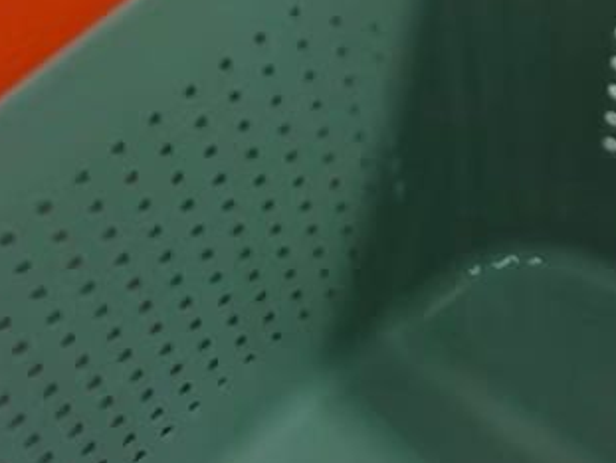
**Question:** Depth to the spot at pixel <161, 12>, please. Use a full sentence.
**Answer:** Seen from the camera, the spot at pixel <161, 12> lies at a depth of 23.7 cm.

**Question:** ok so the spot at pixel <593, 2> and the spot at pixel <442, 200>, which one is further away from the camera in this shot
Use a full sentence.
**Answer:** Given the spot at pixel <593, 2> and the spot at pixel <442, 200>, the farther one from the lens is the spot at pixel <442, 200>.

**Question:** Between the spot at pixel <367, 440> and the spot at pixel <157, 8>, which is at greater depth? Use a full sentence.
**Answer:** Between the spot at pixel <367, 440> and the spot at pixel <157, 8>, the greater distance from the camera belongs to the spot at pixel <367, 440>.

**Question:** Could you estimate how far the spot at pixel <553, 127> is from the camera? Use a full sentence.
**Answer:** From where the picture was taken, the spot at pixel <553, 127> is about 33.4 cm away.

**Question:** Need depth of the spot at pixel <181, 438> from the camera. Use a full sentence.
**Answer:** Judging by eye, the spot at pixel <181, 438> is 32.7 cm from the camera.

